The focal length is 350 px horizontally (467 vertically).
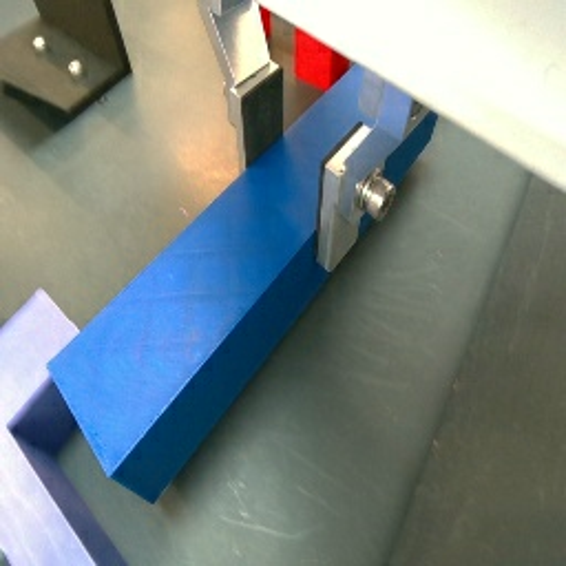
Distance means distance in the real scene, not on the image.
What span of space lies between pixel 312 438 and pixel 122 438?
76 mm

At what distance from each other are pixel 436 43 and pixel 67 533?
5.29 inches

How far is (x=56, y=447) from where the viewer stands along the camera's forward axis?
0.143 meters

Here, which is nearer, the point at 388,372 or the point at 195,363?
the point at 195,363

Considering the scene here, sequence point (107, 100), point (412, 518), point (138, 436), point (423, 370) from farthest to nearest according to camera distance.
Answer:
point (107, 100) → point (423, 370) → point (412, 518) → point (138, 436)

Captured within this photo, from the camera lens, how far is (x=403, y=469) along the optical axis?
136 millimetres

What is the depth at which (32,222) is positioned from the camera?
0.673ft

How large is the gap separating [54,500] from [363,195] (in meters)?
0.123

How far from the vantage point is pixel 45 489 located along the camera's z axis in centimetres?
11.0

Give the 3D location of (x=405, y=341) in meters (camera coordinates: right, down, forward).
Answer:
(0.060, 0.021, 0.160)

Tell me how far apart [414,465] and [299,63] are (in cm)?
21.1

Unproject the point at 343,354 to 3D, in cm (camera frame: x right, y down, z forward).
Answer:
(3.1, 2.5, 15.8)

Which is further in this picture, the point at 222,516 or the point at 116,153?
the point at 116,153

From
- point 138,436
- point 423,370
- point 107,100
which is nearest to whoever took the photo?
point 138,436

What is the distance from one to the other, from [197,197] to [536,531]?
7.34 inches

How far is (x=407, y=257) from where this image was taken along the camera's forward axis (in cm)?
18.1

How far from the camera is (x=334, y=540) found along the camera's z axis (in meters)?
0.127

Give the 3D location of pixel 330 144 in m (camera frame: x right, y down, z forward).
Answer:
(0.023, -0.044, 0.146)

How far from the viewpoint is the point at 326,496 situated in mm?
133

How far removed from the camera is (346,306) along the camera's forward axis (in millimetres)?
170

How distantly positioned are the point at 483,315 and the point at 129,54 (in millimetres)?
294

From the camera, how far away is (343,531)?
12.8 cm

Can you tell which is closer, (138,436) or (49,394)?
(138,436)
